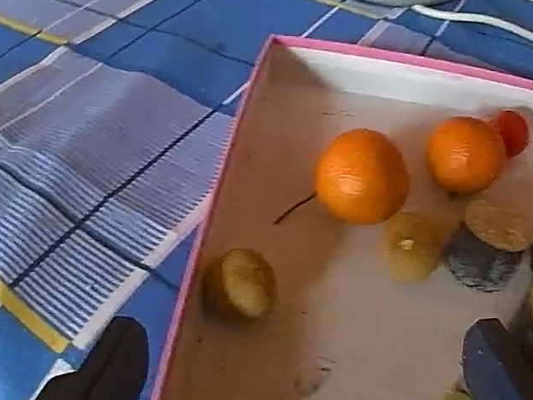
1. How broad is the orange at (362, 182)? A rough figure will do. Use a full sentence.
In reality, the orange at (362, 182) is 0.04 m wide.
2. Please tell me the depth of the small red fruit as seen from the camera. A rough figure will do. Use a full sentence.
In camera coordinates, the small red fruit has a depth of 0.27 m.
